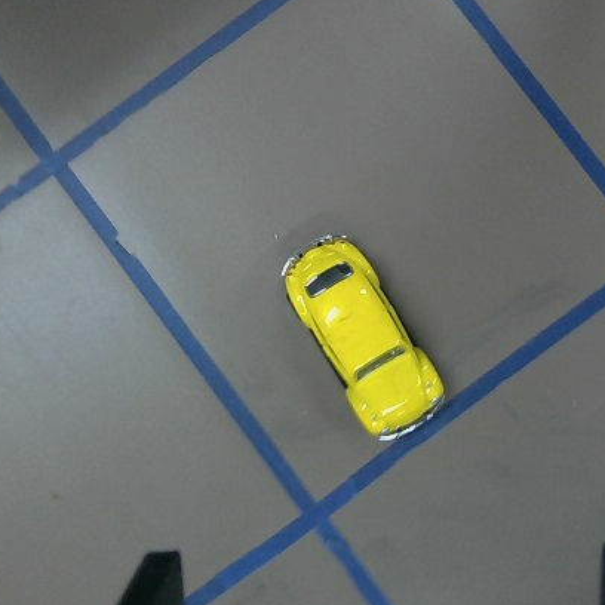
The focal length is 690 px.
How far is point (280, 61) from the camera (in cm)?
36.3
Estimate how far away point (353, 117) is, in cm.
36.2
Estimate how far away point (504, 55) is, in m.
0.36
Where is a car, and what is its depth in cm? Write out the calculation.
Position in the image: (387, 374)
Endpoints: (306, 248), (417, 426)
Size in pixels = √((417 − 306)² + (426 − 248)²) = 210 px
Actual size ≈ 10.7 cm
Distance from the camera = focal length × actual size / size in pixels = 690 × 10.7 / 210 = 35.2 cm
